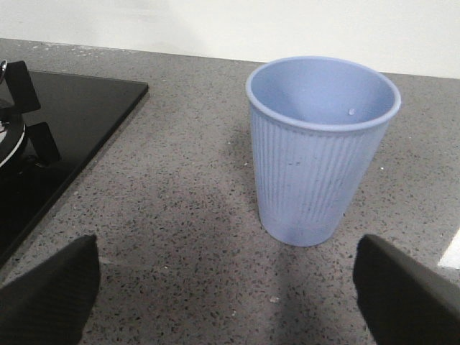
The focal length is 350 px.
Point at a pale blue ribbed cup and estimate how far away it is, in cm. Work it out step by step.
Position in the image: (321, 111)
Edges: (259, 216), (341, 60)
Apparent size = √((341 - 259)² + (216 - 60)²) = 176 px
Physical size ≈ 11.5 cm
Depth = focal length · physical size / apparent size = 350 · 11.5 / 176 = 22.9 cm
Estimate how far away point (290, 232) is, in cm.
23.2
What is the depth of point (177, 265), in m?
0.232
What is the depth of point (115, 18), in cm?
47.6
